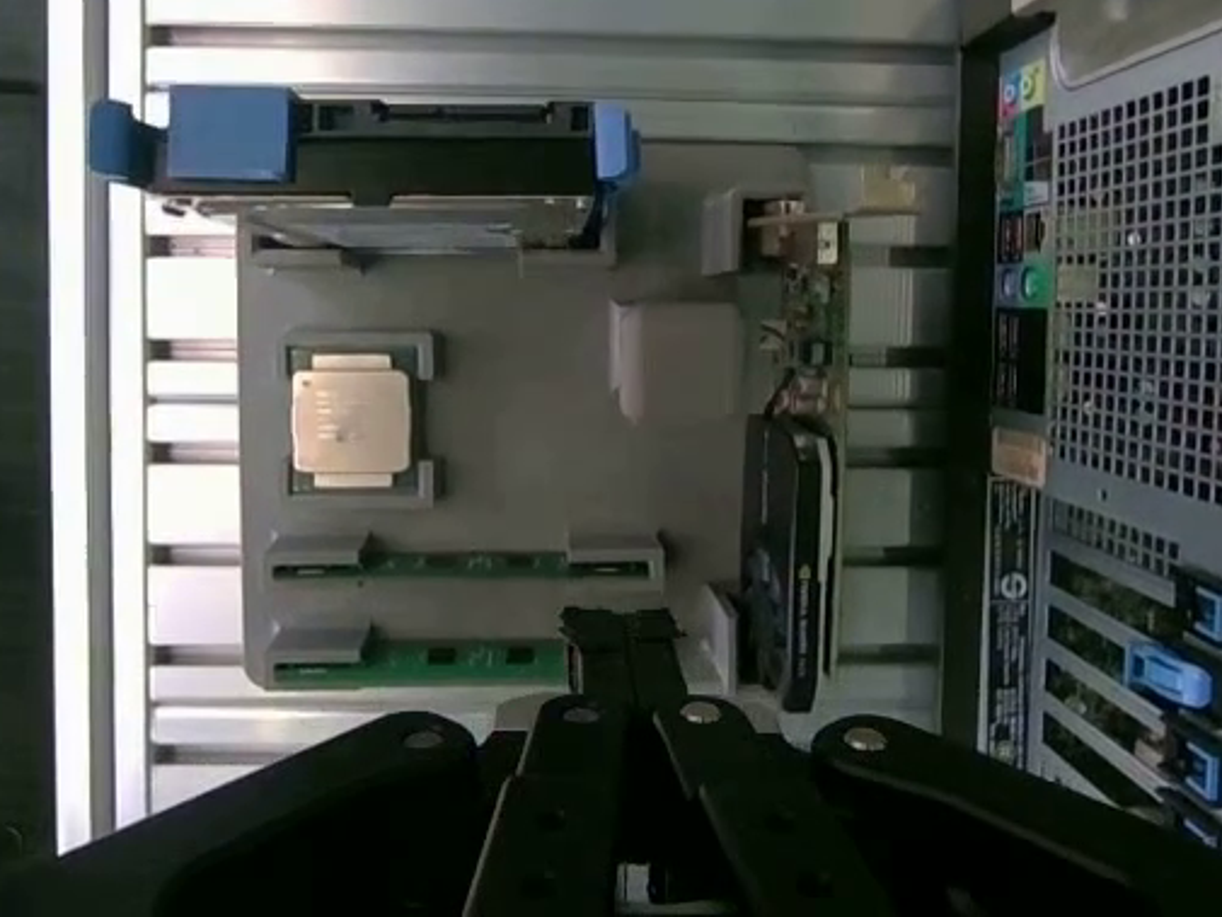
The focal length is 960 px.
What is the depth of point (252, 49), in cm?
36.4
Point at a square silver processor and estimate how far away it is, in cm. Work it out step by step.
Position in the image: (349, 398)
Edge pixels: (350, 356), (350, 487)
Apparent size = 487 − 356 = 131 px
True size ≈ 4.8 cm
Depth = focal length × true size ÷ apparent size = 960 × 4.8 ÷ 131 = 35.2 cm
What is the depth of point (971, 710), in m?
0.37
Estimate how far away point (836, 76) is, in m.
0.37
